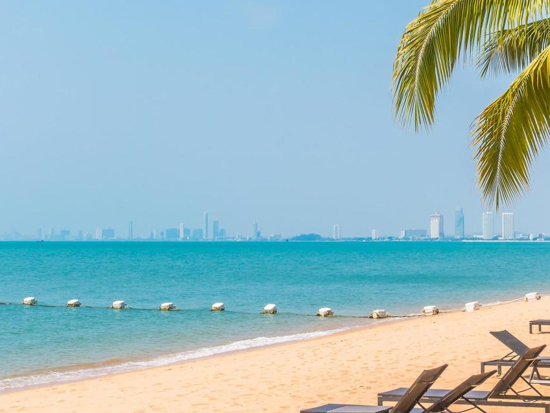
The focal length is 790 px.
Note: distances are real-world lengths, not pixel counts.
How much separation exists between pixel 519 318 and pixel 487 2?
11.7 meters

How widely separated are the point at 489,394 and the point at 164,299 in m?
31.8

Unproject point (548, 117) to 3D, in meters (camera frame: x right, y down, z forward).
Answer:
(3.01, -0.98, 8.61)

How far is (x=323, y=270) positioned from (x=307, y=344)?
2130 inches

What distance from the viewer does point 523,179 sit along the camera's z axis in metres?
8.84

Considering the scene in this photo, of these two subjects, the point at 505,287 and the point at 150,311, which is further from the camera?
the point at 505,287

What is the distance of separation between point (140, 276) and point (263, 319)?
122ft

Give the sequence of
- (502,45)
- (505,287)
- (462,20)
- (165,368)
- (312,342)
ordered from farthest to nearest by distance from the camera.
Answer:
1. (505,287)
2. (312,342)
3. (165,368)
4. (502,45)
5. (462,20)

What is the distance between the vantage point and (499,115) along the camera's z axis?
28.4 ft

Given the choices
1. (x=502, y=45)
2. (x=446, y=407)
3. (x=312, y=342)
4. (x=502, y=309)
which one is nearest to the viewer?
(x=446, y=407)

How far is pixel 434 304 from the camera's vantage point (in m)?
30.4

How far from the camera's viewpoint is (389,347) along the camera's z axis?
1357cm

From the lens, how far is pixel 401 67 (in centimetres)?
830

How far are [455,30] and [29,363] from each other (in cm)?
1264

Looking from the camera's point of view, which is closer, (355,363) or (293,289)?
(355,363)

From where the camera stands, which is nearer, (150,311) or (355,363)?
(355,363)

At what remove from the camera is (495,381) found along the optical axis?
9.16 meters

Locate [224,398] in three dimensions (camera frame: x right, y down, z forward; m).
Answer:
(-0.58, 2.21, 9.25)

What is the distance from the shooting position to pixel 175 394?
389 inches

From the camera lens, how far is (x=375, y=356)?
12402mm

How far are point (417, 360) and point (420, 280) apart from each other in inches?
1603

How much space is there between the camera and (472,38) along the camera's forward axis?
8.11m

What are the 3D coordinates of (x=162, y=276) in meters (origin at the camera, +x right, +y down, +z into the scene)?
(-8.54, 5.30, 61.06)
